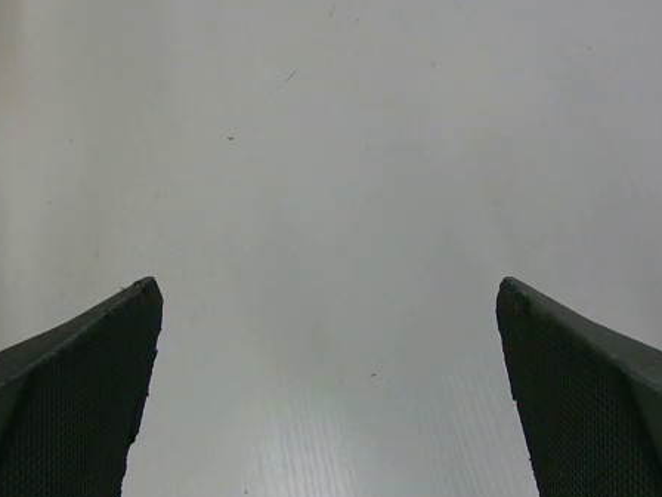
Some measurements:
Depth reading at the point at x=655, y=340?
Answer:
Its depth is about 12.8 inches.
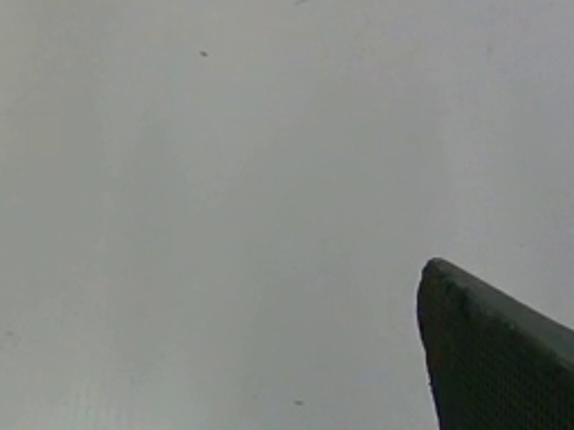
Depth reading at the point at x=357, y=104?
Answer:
Its depth is about 19.5 inches.
